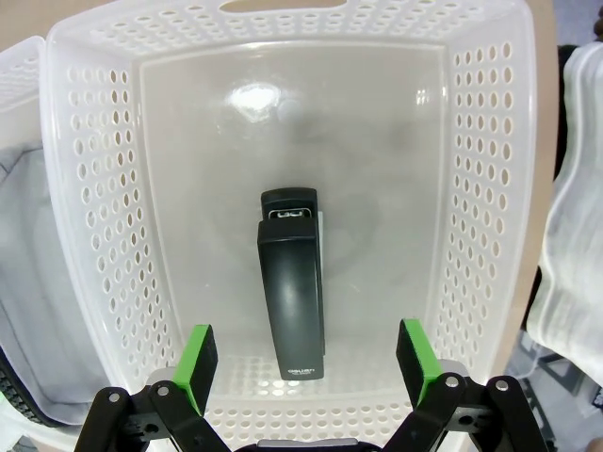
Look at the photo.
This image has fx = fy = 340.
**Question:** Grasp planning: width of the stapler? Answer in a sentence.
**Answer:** A grasp on the stapler requires a jaw opening of about 29 millimetres.

